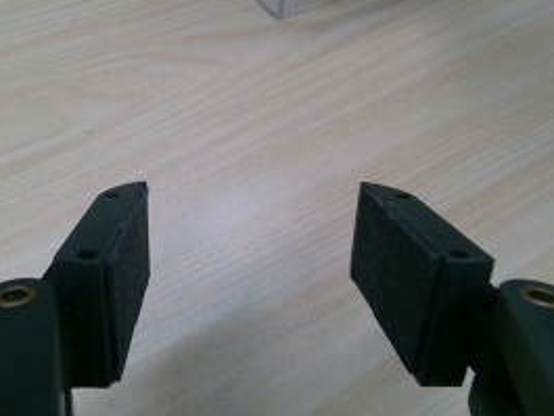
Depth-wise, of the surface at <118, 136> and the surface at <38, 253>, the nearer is the surface at <38, 253>.
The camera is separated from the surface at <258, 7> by 216 mm.
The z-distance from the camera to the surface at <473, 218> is 159 mm.
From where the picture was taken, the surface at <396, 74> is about 199 mm away.
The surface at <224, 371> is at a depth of 118 mm.
